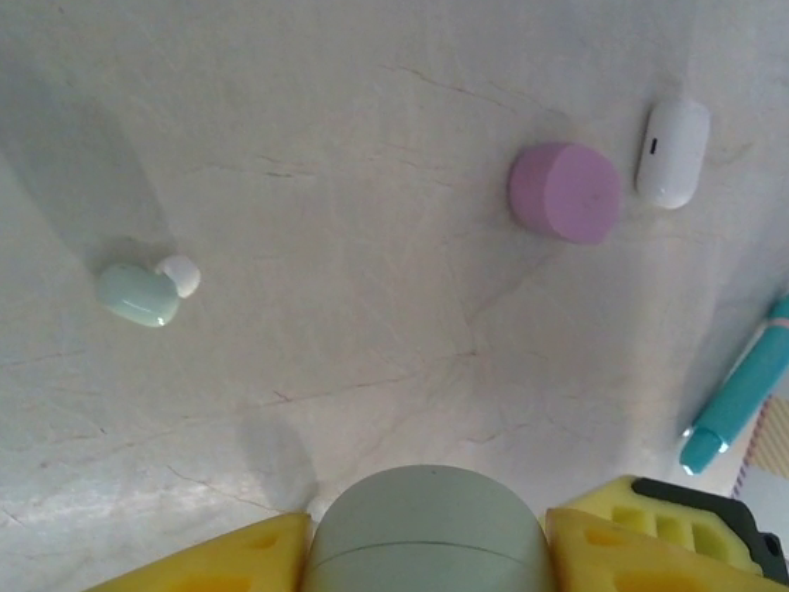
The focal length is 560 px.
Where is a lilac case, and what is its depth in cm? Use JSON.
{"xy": [565, 195], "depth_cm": 23.7}
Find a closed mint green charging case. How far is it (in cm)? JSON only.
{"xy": [431, 564], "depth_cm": 6.6}
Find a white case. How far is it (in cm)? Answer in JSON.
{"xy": [671, 151], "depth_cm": 30.1}
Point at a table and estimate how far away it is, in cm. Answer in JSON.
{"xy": [361, 317], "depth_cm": 21.6}
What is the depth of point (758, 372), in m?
0.478
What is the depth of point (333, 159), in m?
0.191
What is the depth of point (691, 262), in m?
0.390
